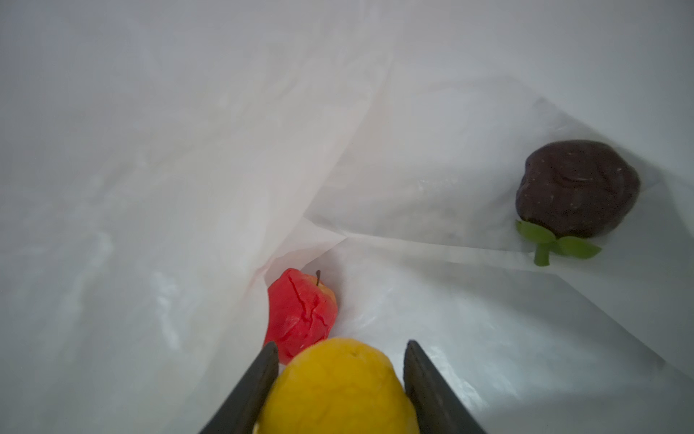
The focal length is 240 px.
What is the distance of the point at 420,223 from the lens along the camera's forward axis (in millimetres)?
228

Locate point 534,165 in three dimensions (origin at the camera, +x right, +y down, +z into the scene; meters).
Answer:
(0.131, -0.031, 0.164)

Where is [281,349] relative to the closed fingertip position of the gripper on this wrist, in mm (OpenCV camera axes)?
(-47, 49, 97)

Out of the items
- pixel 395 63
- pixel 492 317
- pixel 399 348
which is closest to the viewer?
pixel 492 317

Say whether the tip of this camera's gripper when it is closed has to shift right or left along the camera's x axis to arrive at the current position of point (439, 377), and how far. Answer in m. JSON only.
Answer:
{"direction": "right", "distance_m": 0.031}

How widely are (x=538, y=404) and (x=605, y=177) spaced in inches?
5.39

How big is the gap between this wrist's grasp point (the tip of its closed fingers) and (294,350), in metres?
0.118

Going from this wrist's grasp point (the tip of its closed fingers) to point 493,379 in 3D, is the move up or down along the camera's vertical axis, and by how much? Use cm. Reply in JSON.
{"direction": "down", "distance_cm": 5.7}

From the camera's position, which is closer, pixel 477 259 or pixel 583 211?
pixel 583 211

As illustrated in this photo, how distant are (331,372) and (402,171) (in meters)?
0.209

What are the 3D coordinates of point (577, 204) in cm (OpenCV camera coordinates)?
(14.1, -0.6, 14.5)

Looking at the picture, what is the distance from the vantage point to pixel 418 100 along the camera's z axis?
0.887 ft

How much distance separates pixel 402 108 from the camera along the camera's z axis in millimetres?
278

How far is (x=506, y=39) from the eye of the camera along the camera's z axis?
24.0cm

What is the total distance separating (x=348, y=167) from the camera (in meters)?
0.293

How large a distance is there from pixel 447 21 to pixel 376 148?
0.163 m

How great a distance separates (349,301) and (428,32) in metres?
0.307

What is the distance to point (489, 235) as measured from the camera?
0.647ft

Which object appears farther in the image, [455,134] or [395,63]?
[395,63]

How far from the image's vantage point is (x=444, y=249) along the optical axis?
211mm

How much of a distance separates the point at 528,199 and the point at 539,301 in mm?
68

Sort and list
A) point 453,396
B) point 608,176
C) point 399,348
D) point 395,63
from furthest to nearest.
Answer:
1. point 395,63
2. point 399,348
3. point 608,176
4. point 453,396

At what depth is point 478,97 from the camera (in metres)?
0.236

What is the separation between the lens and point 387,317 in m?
0.218

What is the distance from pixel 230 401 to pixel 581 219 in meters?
0.196

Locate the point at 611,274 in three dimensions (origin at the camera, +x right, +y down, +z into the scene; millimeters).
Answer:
(176, 36, 158)
